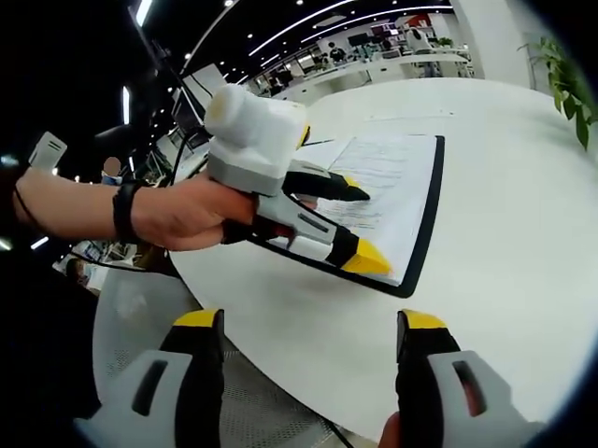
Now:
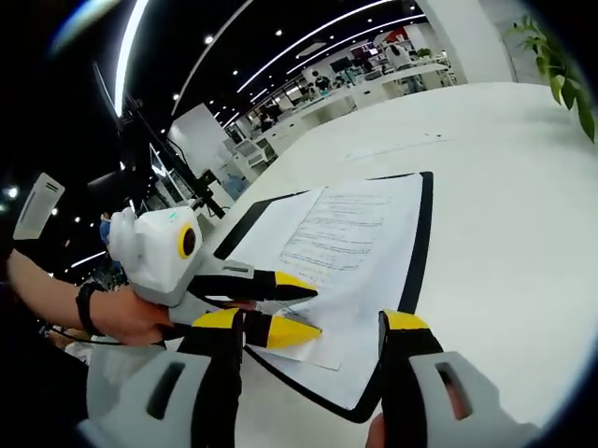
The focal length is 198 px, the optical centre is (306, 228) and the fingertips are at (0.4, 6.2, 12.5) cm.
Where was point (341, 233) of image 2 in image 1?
[372, 168]
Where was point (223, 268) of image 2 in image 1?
[303, 167]
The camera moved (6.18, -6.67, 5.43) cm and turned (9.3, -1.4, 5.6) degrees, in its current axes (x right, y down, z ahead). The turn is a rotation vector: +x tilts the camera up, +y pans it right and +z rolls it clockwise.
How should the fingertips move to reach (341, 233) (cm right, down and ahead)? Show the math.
In image 1: (372, 168)
Lens distortion: too large to triangulate
Estimated depth ≈ 25.8 cm
Right of the camera = (x − centre x) × depth ÷ focal length = (341 − 306) × 25.8 ÷ 198 = 4.6 cm
Down from the camera = (y − centre y) × depth ÷ focal length = (233 − 228) × 25.8 ÷ 198 = 0.7 cm
From the fingertips = (right, down, depth) − fingertips = (4.6, 0.7, 25.8) − (0.4, 6.2, 12.5) = (4.2, -5.5, 13.3) cm
Between the fingers? no
